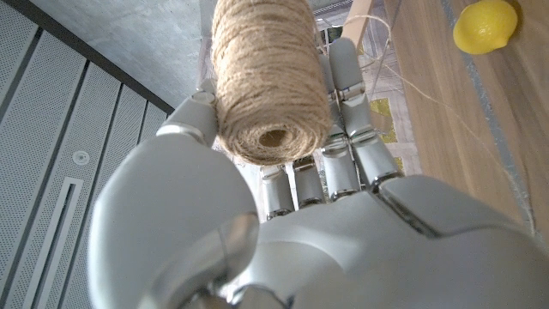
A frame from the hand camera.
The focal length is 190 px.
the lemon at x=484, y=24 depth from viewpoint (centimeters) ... 26.9
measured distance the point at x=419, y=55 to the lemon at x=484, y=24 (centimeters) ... 27.9
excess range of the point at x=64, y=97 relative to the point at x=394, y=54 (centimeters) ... 30.4
